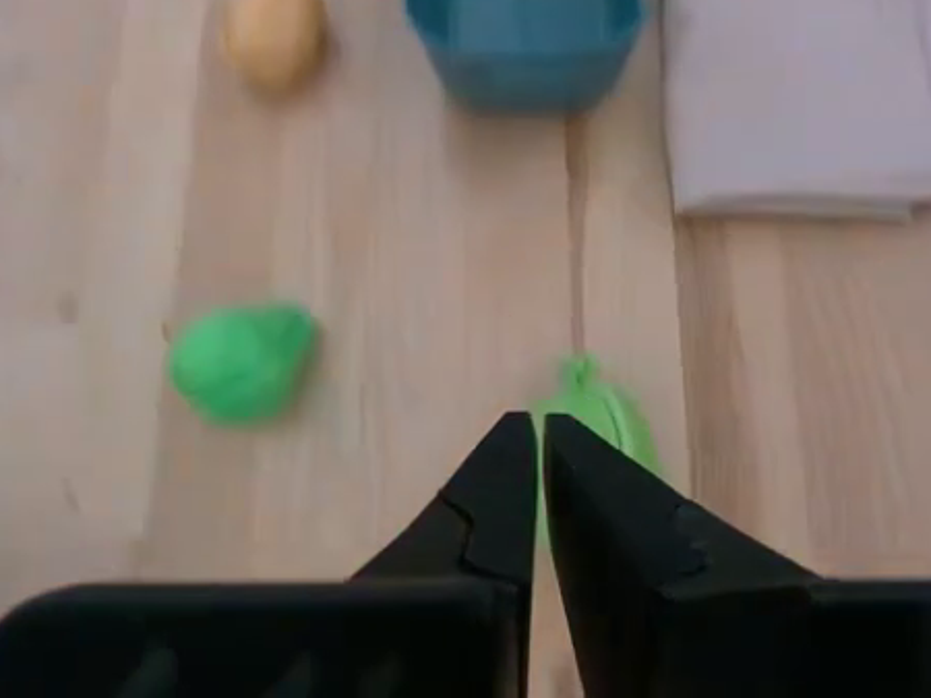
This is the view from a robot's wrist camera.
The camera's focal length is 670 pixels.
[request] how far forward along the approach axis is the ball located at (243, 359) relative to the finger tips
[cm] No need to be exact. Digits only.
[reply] 14
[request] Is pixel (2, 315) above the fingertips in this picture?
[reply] yes
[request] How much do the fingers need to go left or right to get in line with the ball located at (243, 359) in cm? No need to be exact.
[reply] left 10
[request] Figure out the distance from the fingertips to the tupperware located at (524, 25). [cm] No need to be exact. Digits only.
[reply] 27
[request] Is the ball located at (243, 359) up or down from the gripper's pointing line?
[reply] down
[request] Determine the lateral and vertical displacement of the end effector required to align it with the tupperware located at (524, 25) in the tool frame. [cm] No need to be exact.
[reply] right 1, up 8
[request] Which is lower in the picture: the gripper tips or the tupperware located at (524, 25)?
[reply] the gripper tips
